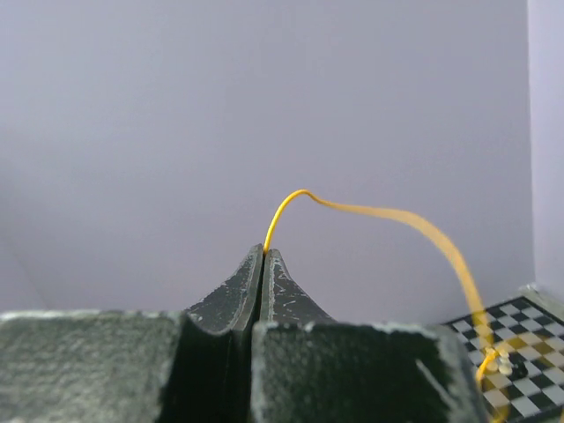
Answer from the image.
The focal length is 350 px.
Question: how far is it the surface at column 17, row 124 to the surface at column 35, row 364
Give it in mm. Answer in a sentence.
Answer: The straight-line distance between the surface at column 17, row 124 and the surface at column 35, row 364 is 731 mm.

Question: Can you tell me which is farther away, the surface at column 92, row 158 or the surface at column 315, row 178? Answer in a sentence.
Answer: Of the pair the surface at column 92, row 158 and the surface at column 315, row 178, the one farther out is the surface at column 315, row 178.

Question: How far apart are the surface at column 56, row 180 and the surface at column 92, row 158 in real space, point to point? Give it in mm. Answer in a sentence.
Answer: Measured point to point, the surface at column 56, row 180 and the surface at column 92, row 158 are 75 mm apart.

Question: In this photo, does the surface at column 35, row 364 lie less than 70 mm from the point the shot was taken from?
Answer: Yes

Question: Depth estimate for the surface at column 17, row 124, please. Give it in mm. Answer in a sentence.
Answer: From the lens, the surface at column 17, row 124 is about 593 mm away.

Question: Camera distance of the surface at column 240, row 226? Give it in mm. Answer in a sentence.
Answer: The surface at column 240, row 226 appears at a camera distance of 750 mm.

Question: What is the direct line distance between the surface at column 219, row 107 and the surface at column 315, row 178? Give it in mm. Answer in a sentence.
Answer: Taking depth into account, the surface at column 219, row 107 and the surface at column 315, row 178 are 254 mm apart.

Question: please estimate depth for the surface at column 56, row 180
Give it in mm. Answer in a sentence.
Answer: The surface at column 56, row 180 is at a depth of 632 mm.

